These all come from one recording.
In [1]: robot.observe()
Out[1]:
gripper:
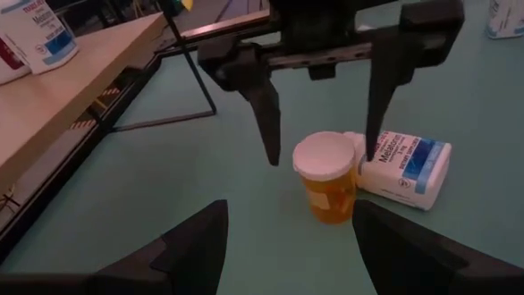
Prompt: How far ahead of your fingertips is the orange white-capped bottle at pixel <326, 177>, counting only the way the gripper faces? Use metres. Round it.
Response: 0.09 m ahead.

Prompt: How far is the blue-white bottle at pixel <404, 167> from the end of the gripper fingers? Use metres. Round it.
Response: About 0.14 m from the blue-white bottle at pixel <404, 167>.

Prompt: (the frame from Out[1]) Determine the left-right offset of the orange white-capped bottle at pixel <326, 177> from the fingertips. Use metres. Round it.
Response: Roughly 0.03 m right for the orange white-capped bottle at pixel <326, 177>.

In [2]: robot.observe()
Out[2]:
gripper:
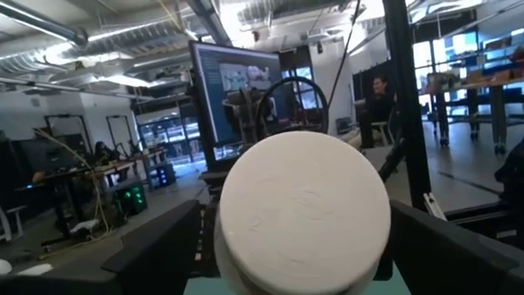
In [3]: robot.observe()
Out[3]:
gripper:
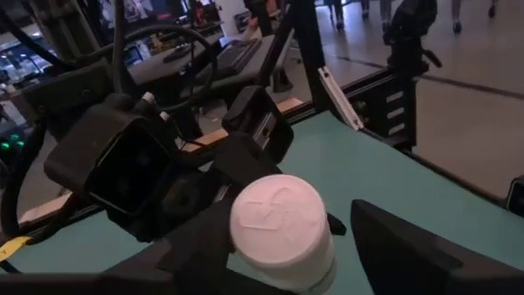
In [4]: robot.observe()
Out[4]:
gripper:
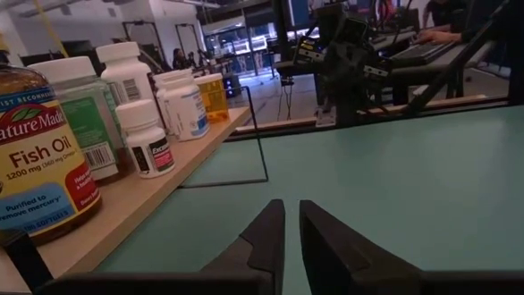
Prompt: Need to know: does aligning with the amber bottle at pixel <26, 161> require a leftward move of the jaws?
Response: Yep

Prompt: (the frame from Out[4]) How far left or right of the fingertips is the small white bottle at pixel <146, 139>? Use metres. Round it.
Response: About 0.12 m left.

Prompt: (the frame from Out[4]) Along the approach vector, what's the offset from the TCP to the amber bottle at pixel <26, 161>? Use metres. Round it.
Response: 0.07 m forward.

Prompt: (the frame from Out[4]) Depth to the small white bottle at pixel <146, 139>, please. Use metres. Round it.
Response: The small white bottle at pixel <146, 139> sits about 0.26 m away.

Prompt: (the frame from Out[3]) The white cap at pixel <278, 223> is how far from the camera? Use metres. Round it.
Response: Around 0.10 m.

